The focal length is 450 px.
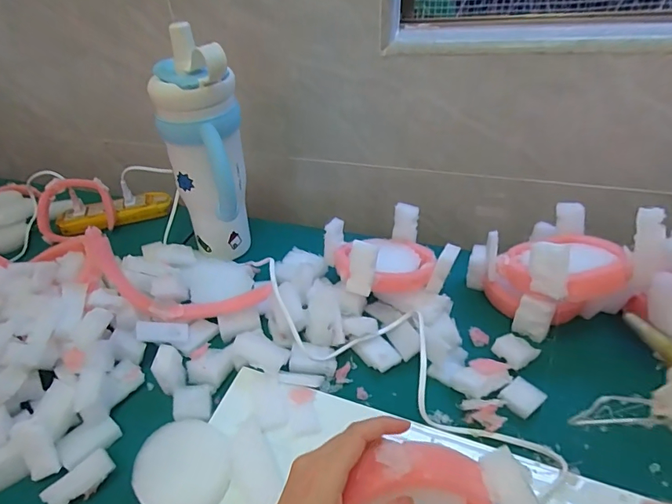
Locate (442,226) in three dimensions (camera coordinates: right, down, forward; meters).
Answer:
(0.172, -0.043, 0.785)

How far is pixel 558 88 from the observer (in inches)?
23.75

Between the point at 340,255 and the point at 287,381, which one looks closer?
the point at 287,381

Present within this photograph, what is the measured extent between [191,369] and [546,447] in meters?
0.329

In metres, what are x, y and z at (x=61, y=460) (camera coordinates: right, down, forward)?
(-0.246, 0.187, 0.374)

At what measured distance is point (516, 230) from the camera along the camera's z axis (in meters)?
0.745

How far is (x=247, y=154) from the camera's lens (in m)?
0.788

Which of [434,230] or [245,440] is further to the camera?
[434,230]

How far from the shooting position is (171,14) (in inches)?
26.71

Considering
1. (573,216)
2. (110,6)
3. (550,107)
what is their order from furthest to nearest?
(110,6) → (550,107) → (573,216)

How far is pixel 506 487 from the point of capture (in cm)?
29.7

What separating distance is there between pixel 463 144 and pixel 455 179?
62 mm

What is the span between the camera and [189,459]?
0.367m

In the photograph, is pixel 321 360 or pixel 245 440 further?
pixel 321 360

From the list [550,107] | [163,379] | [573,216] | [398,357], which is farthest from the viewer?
[550,107]

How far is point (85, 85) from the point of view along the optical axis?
2.663 ft

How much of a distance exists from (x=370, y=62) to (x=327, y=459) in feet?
1.788

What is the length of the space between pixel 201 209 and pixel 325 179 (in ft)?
0.967

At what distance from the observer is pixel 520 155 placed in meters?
0.682

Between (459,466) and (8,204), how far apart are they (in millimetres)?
796

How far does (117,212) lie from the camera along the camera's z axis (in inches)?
26.44

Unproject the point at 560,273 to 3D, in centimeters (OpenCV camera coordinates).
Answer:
(20.4, 2.0, 45.2)

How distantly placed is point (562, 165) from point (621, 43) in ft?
0.524
